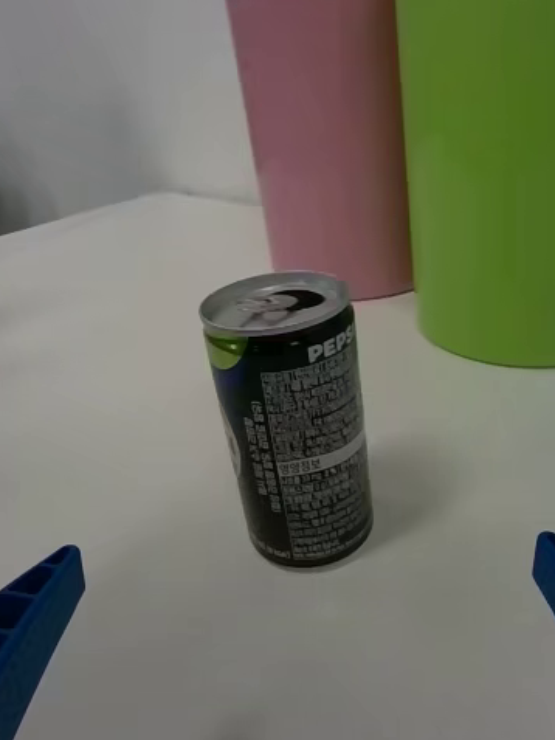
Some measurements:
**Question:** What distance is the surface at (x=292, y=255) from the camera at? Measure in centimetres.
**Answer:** ~48.5 cm.

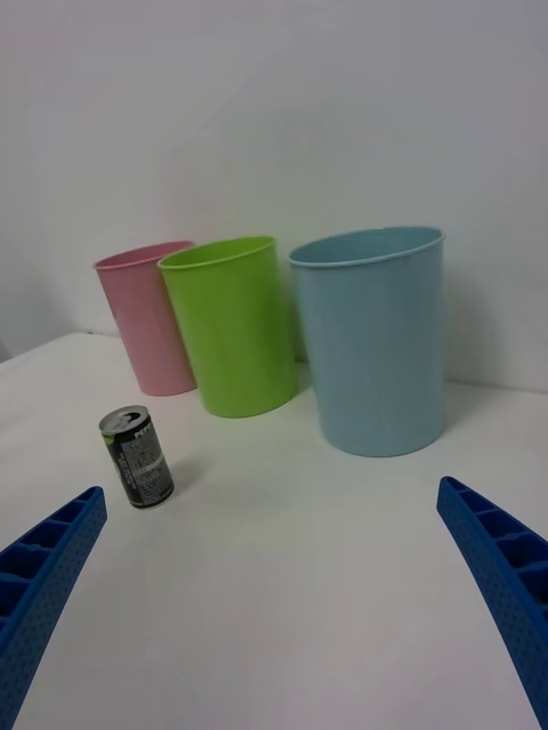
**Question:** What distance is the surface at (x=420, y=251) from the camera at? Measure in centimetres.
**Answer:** ~40.7 cm.

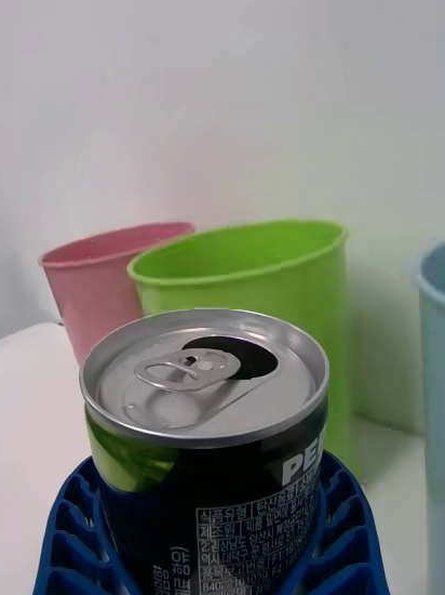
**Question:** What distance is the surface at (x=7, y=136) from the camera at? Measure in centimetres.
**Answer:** ~74.8 cm.

